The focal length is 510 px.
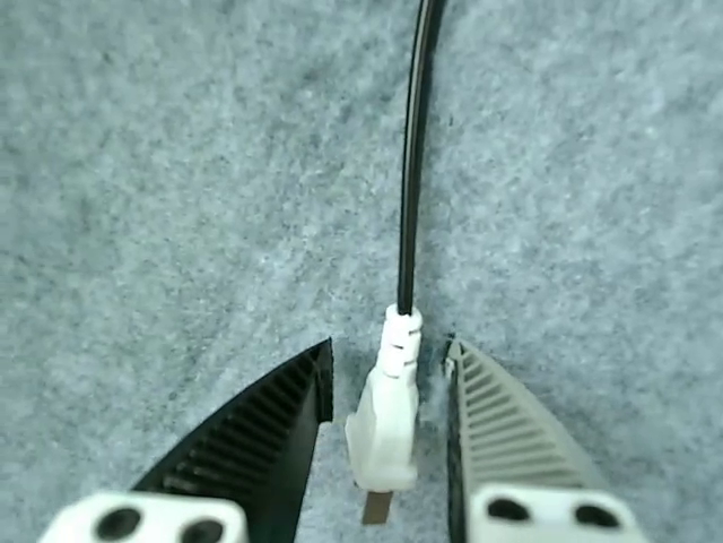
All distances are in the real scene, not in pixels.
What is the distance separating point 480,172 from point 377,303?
37mm

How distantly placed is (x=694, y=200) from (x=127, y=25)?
0.117 meters

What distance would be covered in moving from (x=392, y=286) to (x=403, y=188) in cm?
2.4

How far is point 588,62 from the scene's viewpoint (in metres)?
0.094

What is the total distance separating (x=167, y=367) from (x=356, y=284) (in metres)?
0.055

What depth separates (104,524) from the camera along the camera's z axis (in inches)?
2.77

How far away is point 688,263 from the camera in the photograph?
108 mm

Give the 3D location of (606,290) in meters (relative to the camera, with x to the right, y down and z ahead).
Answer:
(0.053, 0.004, 0.112)

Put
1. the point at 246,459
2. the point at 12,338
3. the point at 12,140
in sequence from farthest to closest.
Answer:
1. the point at 12,338
2. the point at 12,140
3. the point at 246,459

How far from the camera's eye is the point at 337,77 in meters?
0.099

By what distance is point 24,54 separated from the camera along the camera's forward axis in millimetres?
104

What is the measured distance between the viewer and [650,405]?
12.3cm

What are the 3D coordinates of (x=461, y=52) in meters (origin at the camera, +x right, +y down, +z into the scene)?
(0.019, -0.041, 0.096)

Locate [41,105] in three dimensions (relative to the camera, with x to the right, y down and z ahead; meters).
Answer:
(-0.068, -0.035, 0.108)

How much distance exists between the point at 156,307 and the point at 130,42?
0.193 feet

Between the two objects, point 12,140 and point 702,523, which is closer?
point 12,140

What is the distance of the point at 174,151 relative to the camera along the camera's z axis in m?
0.109

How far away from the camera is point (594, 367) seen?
0.120 m

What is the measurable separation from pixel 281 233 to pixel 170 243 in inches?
1.04

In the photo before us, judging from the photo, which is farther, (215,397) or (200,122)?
(215,397)

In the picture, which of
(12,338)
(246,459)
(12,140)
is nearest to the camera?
(246,459)

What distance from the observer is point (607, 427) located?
0.415 feet

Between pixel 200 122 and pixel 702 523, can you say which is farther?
pixel 702 523
